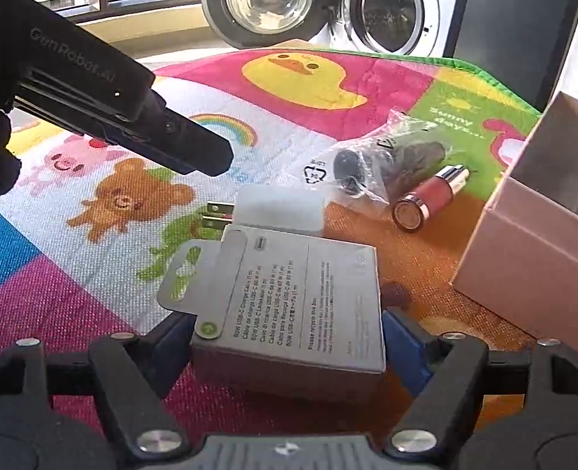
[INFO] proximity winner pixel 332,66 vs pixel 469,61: Pixel 332,66.
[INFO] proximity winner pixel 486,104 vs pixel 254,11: Pixel 486,104.
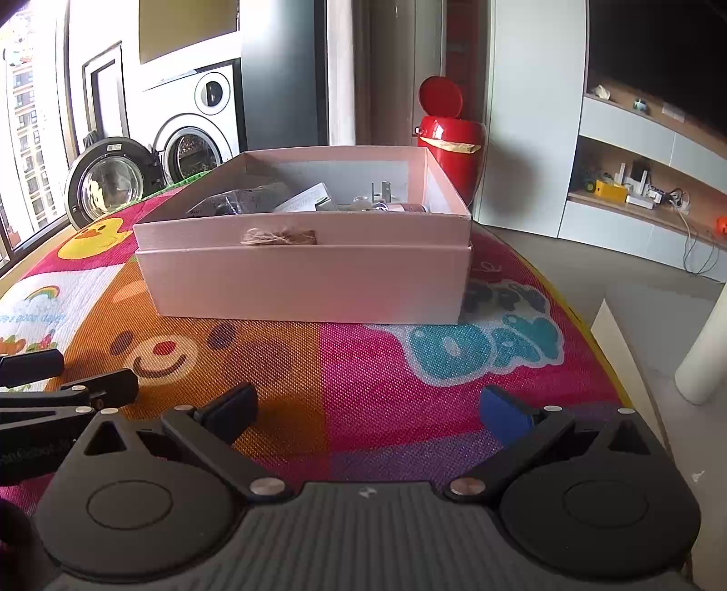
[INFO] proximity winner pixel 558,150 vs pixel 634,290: Pixel 634,290.
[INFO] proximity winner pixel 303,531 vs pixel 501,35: Pixel 303,531.
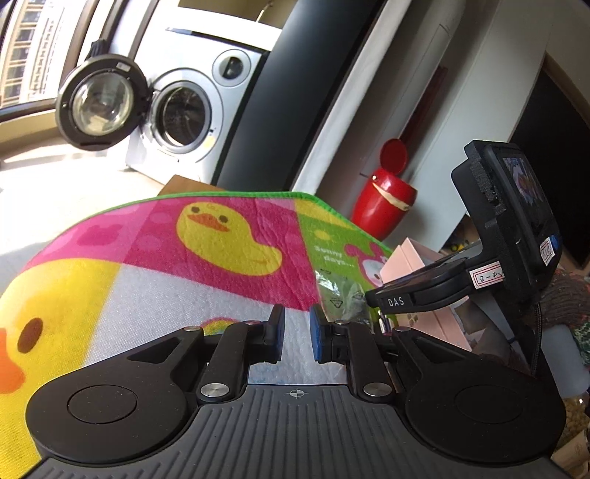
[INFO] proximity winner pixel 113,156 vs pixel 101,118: Pixel 101,118.
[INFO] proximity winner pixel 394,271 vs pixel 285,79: Pixel 394,271.
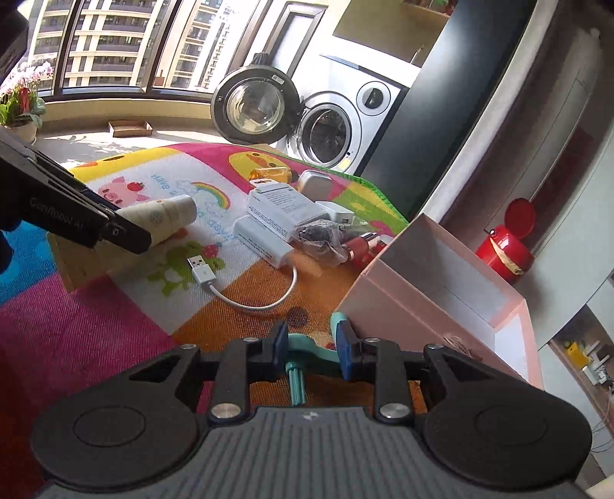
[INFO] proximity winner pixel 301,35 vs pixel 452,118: Pixel 452,118.
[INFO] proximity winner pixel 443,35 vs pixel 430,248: Pixel 430,248.
